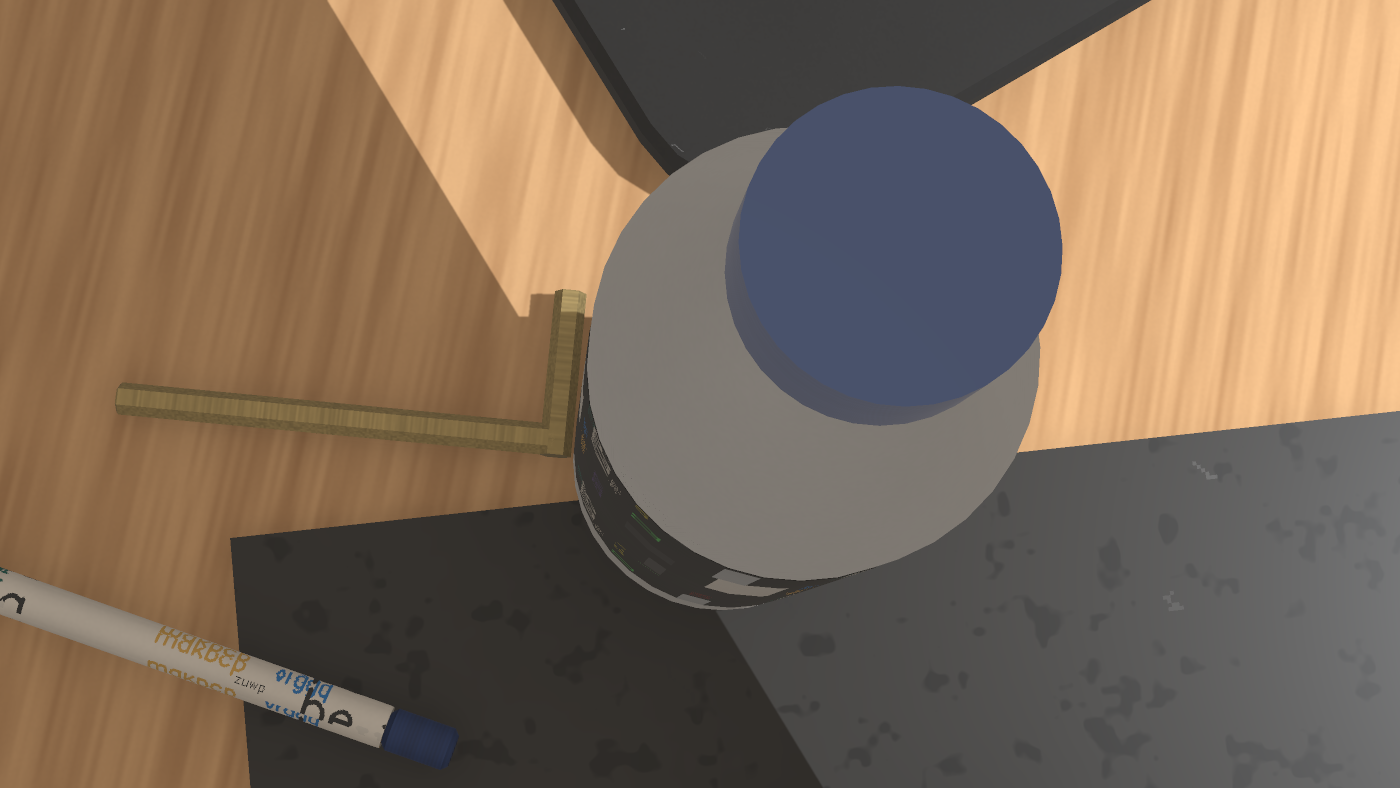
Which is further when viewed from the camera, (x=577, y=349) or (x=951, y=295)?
(x=577, y=349)

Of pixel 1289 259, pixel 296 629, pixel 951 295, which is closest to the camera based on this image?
pixel 951 295

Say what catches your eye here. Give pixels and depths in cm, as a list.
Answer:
- bottle (819, 348): 16.9 cm

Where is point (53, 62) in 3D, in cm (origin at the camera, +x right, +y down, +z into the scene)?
(-11.9, -6.1, 34.5)

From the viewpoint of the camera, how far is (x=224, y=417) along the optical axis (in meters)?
0.334

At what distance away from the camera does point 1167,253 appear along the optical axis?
1.173 feet

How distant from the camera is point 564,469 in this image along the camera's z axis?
34.2cm

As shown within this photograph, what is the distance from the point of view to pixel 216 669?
32.1 centimetres

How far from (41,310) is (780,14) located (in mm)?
145

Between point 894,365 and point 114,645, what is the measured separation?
7.78 inches

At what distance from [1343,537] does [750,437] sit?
0.192 meters

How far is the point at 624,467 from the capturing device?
0.222m

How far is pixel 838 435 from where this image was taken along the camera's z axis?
191 mm

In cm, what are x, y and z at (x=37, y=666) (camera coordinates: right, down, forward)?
(-11.6, 4.8, 32.9)

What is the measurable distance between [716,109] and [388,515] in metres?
0.095

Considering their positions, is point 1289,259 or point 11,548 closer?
point 11,548

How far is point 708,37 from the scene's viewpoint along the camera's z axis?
13.62 inches

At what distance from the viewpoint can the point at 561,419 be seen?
1.108 feet
